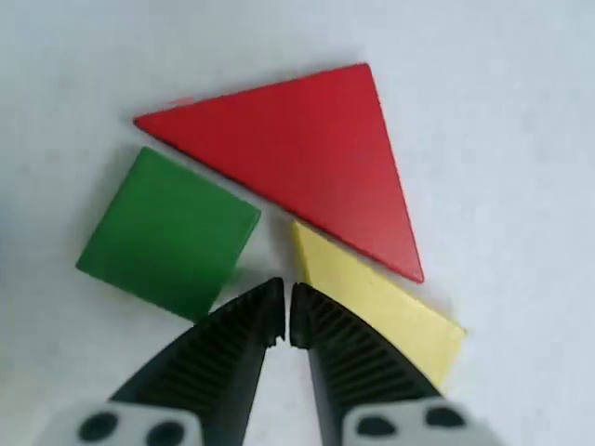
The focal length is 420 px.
How far does the surface at column 385, row 33 lie from the point of view of this shot? A rough figure will do.
About 13 centimeters from the camera.

Given the surface at column 288, row 362 and the green square at column 168, row 228, return the one farther from the camera.
The surface at column 288, row 362 is more distant.

How far off is the red triangle at column 297, row 153 from whoever took this picture? A rough figure will do.
12 centimeters.

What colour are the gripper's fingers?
Black

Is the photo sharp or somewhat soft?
Somewhat soft

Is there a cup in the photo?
No

